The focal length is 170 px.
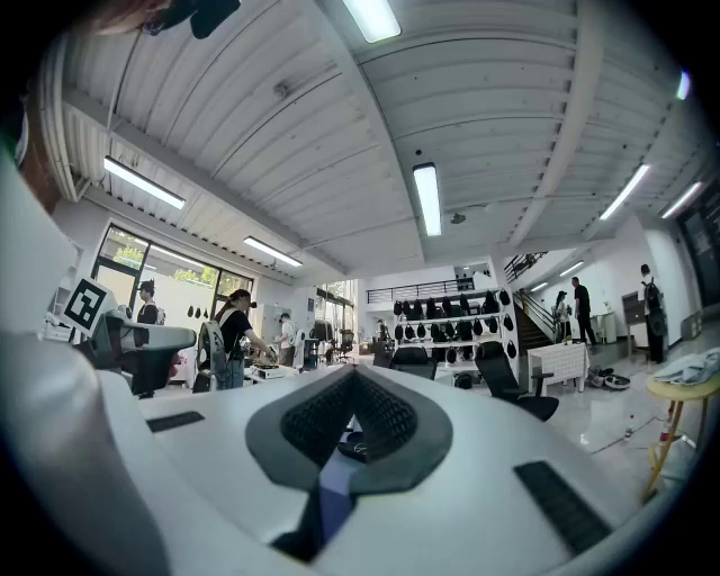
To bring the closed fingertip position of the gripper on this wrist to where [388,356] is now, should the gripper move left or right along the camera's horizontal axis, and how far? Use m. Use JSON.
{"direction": "right", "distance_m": 0.322}

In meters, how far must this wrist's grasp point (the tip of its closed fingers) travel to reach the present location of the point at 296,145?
1.952

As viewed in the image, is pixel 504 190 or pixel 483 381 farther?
pixel 483 381

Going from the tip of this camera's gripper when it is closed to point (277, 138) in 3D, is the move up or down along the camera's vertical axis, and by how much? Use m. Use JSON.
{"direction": "up", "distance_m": 1.432}

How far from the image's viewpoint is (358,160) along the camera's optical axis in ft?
5.026

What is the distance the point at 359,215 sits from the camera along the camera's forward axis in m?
2.391

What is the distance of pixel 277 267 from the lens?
427.2 centimetres

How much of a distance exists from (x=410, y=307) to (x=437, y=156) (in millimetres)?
2295

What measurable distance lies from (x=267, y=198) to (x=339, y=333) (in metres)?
4.851

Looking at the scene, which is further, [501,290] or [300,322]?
[300,322]

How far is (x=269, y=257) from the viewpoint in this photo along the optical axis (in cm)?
369.2

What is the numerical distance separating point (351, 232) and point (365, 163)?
130.6 centimetres

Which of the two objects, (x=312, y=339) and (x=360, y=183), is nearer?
(x=360, y=183)

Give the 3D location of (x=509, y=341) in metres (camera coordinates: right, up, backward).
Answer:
(2.418, -0.922, -2.131)

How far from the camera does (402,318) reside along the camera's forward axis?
3.035m

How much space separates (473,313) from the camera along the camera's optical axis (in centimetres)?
257.9

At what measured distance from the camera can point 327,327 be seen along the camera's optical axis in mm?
5530

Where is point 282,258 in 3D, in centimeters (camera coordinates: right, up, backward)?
(-136.5, 47.0, -289.8)

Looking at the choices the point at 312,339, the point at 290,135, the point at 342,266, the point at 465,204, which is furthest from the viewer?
the point at 312,339

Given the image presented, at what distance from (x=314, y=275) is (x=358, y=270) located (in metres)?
1.342

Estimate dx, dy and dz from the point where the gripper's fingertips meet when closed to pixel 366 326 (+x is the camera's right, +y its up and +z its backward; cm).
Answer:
(31.9, -171.9, -681.6)

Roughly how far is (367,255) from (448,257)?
1.747 m

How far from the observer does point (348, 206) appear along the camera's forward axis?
221.4 centimetres

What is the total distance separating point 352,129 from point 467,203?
178.3 centimetres

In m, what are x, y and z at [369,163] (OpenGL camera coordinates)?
(0.115, 1.267, -1.566)

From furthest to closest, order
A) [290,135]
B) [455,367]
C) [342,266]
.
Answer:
[342,266]
[455,367]
[290,135]

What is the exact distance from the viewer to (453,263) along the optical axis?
3322mm
